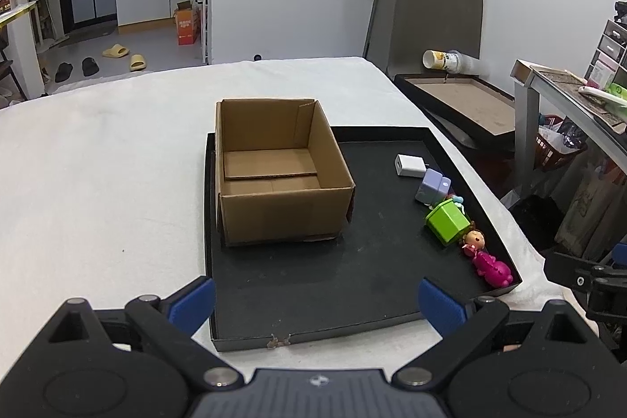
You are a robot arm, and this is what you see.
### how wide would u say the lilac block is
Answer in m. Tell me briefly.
Close to 0.046 metres.

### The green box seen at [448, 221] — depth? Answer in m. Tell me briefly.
Roughly 0.444 metres.

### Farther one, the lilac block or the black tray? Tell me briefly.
The lilac block.

